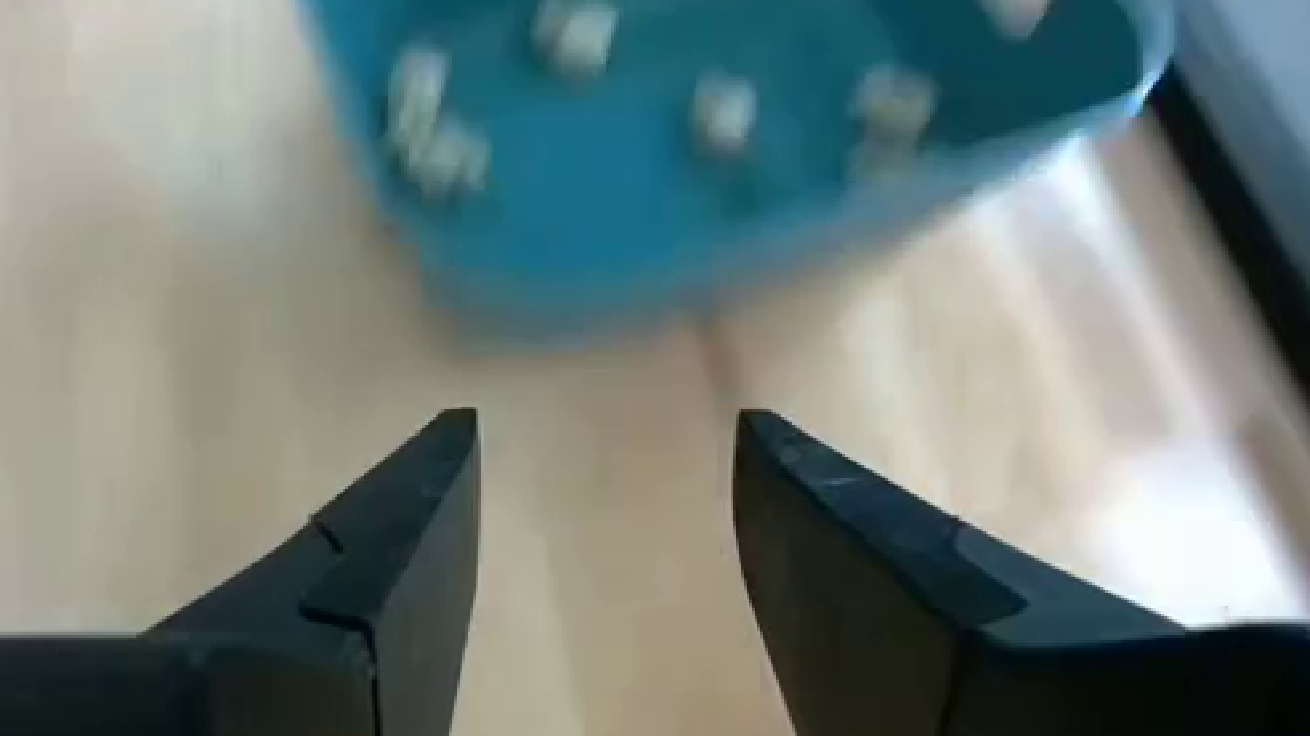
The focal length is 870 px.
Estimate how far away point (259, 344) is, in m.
0.185
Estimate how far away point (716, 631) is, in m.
0.173
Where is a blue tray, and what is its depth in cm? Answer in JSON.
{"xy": [721, 81], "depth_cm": 21.9}
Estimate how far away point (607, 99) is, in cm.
21.3
